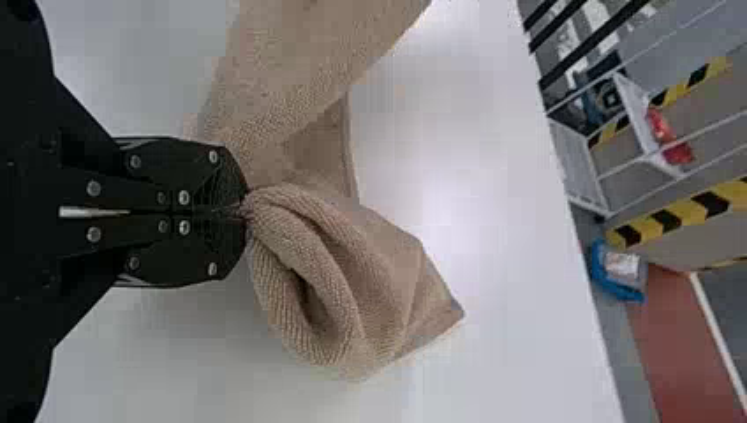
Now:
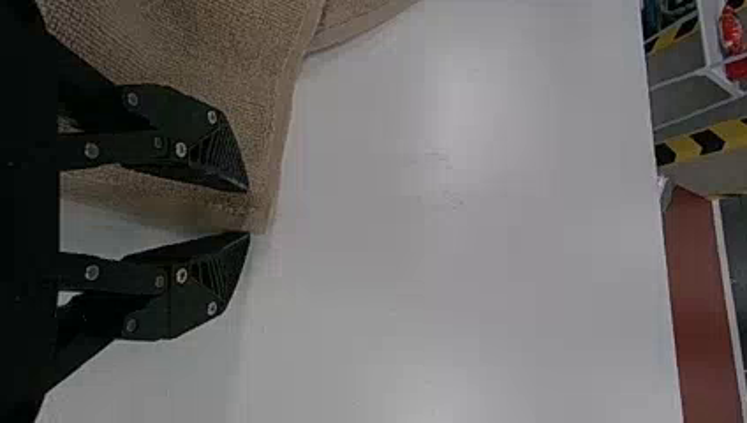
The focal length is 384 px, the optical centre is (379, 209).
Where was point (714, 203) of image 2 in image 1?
[692, 276]
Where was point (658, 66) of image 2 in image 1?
[604, 155]
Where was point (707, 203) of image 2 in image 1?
[683, 277]
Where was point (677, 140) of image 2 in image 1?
[639, 220]
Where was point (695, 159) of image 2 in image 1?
[659, 237]
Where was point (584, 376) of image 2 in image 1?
out of view
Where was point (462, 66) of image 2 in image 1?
[371, 187]
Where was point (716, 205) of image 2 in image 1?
[694, 278]
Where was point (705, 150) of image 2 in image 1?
[666, 228]
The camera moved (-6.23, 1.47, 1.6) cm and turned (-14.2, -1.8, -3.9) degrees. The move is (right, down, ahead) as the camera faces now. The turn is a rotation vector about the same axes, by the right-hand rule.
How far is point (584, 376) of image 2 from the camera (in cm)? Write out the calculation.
Match in image 1: out of view, so can't triangulate
Depth by eye: about 32.4 cm
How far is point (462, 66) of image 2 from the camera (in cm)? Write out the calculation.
Match in image 1: (371, 187)
Lens distortion: small
Without the rotation = (371, 187) rotated by (14.2, 1.8, 3.9) degrees = (388, 88)
Disparity in x = 388 - 462 = -74 px
Pixels from centre = 388 - 379 = 9 px
Depth = (focal length * move right - pixels from centre * move ahead) / disparity = (384 * (-6.23) - 9 * 1.6) / (-74) = (-2392.32 - 14.4) / (-74) = -2406.72 / (-74) = 32.5 cm
